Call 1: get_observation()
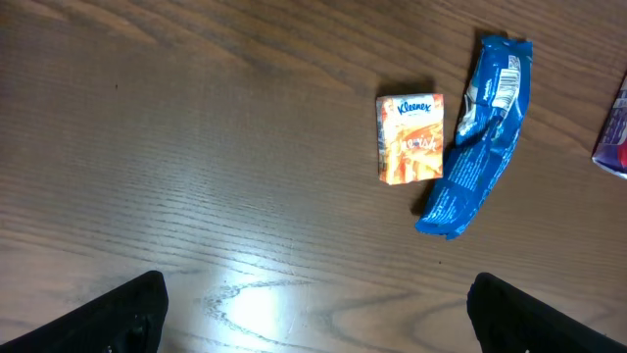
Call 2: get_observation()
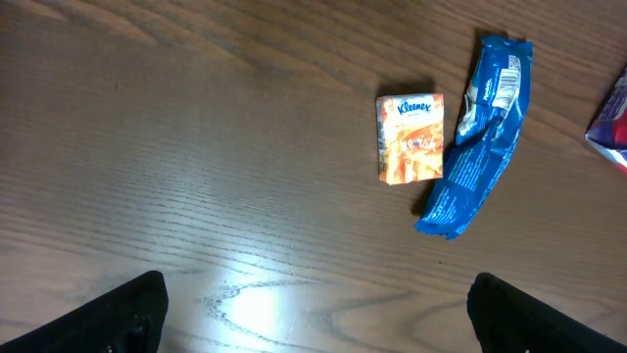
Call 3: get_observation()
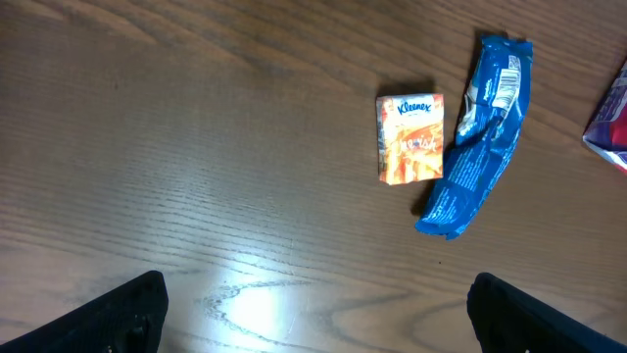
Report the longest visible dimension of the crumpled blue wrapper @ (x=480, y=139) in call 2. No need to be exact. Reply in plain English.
The longest visible dimension of the crumpled blue wrapper @ (x=480, y=139) in call 2 is 192 mm.

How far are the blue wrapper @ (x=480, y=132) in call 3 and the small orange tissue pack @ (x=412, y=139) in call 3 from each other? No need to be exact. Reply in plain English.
Going straight from the blue wrapper @ (x=480, y=132) in call 3 to the small orange tissue pack @ (x=412, y=139) in call 3 covers 71 mm.

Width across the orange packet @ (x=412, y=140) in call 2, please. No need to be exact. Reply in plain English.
The real width of the orange packet @ (x=412, y=140) in call 2 is roughly 57 mm.

